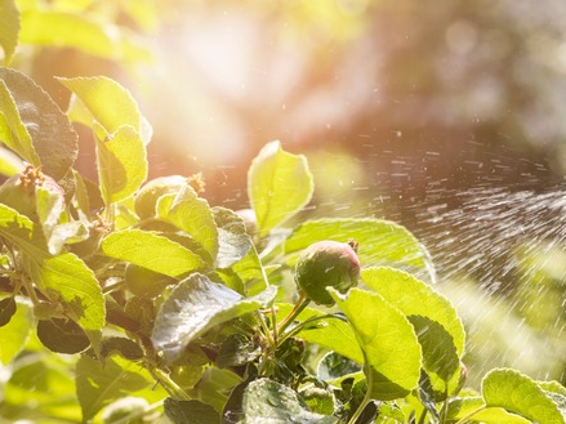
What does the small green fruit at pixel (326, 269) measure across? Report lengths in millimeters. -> Approximately 24 millimeters
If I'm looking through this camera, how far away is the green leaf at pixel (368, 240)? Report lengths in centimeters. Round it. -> Approximately 65 centimeters
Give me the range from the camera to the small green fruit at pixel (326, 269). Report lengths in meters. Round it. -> Approximately 0.54 meters
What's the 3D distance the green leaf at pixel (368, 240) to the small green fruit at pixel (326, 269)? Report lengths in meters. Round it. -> Approximately 0.11 meters
